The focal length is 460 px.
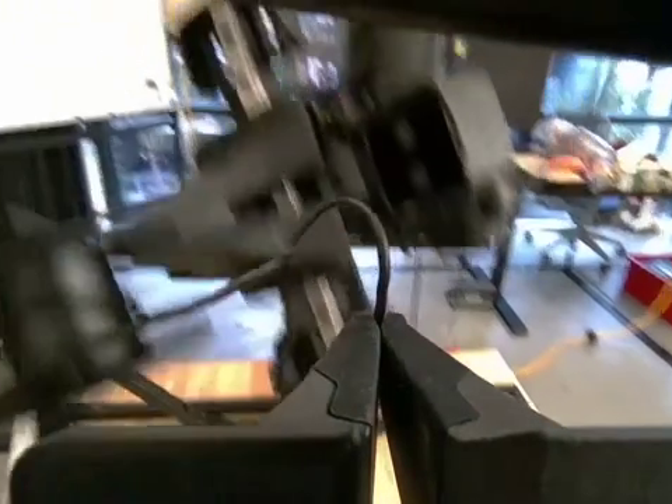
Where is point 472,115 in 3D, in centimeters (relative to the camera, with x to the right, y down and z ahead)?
(4.9, -4.9, 16.4)

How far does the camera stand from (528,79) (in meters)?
3.097

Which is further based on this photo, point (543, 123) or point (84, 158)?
point (84, 158)

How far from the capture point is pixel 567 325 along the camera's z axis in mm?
2380

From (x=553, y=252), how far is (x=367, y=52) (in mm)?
3290

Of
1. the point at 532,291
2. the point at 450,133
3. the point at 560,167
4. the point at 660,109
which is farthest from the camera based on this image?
the point at 660,109

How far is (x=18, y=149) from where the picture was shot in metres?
2.267

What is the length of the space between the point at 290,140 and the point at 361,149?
0.119ft

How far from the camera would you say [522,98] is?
314.2 cm

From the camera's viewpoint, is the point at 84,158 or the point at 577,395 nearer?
the point at 577,395

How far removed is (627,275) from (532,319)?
0.796m

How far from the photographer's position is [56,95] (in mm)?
2336

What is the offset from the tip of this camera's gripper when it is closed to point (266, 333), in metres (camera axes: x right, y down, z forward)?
(-0.346, 0.378, 2.084)

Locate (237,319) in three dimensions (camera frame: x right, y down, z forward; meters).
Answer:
(-0.501, 0.345, 2.300)

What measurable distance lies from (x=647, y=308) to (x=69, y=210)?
11.295 feet

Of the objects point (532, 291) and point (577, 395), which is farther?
point (532, 291)

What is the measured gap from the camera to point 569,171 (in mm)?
2069

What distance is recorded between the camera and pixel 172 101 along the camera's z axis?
2.882 metres

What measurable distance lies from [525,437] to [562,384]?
224.3 cm

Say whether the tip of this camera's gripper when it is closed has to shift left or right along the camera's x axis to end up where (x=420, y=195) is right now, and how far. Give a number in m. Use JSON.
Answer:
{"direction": "right", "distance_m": 0.023}

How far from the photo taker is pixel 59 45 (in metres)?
2.270

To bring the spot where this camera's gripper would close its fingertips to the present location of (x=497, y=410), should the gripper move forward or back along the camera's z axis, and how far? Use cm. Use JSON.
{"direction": "back", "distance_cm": 4.8}

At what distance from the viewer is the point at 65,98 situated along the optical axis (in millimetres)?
2373

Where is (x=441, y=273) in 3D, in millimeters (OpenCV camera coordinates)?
(670, 137, 2869)

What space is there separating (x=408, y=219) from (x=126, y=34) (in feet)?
9.503

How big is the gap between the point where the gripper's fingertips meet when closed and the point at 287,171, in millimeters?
76

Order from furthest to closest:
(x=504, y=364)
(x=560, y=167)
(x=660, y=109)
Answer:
(x=660, y=109), (x=560, y=167), (x=504, y=364)
